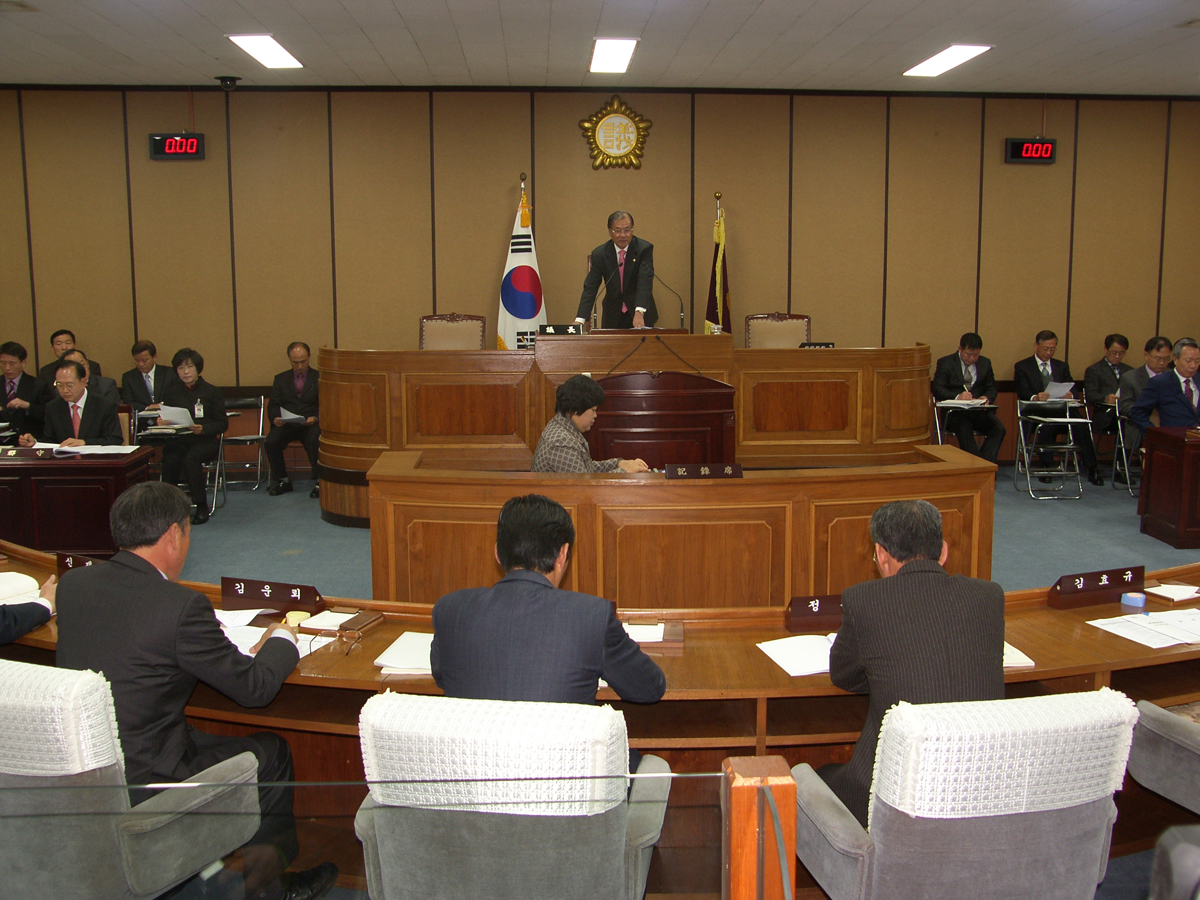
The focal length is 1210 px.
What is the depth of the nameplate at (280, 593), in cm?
382.8
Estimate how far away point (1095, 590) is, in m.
3.77
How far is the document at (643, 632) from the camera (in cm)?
342.0
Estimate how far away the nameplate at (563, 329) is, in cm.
876.1
